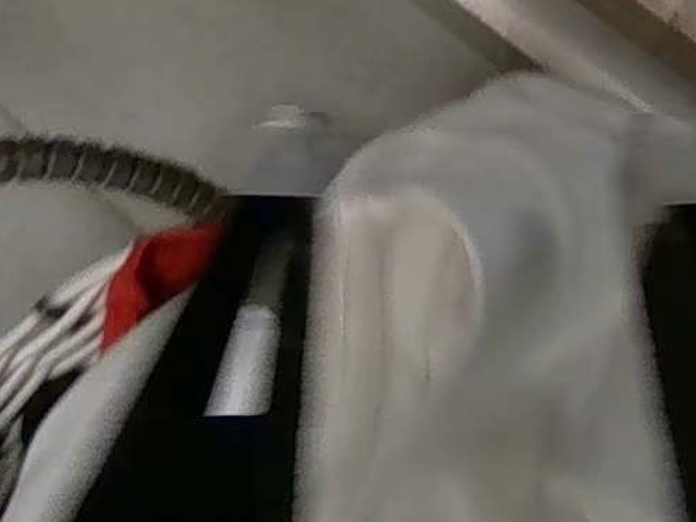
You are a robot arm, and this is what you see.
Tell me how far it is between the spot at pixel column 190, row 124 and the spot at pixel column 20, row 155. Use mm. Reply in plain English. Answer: The straight-line distance between the spot at pixel column 190, row 124 and the spot at pixel column 20, row 155 is 394mm.
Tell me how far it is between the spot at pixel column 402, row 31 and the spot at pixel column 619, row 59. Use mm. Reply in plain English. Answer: The straight-line distance between the spot at pixel column 402, row 31 and the spot at pixel column 619, row 59 is 211mm.
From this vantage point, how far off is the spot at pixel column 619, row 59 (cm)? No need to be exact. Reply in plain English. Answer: From where the picture was taken, the spot at pixel column 619, row 59 is about 41cm away.
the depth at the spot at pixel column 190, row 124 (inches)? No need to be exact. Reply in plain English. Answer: The spot at pixel column 190, row 124 is at a depth of 24in.
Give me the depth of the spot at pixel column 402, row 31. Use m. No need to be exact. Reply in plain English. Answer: Seen from the camera, the spot at pixel column 402, row 31 lies at a depth of 0.59m.
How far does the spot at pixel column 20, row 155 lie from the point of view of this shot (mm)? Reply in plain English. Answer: Relative to the camera, the spot at pixel column 20, row 155 sits at a depth of 231mm.
